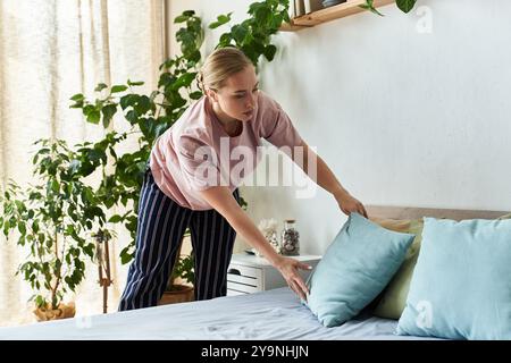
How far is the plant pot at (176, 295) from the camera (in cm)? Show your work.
Opposite edges: (160, 300), (193, 296)
True size ≈ 16.8 cm
Size in pixels = √((193 − 160)² + (300 − 296)²) = 33 px
Focal length ≈ 710 px
Depth = focal length × true size / size in pixels = 710 × 16.8 / 33 = 361.5 cm
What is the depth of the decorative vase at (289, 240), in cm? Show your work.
Opposite edges: (289, 219), (289, 256)
True size ≈ 16.4 cm
Size in pixels = 256 − 219 = 37 px
Depth = focal length × true size / size in pixels = 710 × 16.4 / 37 = 314.7 cm
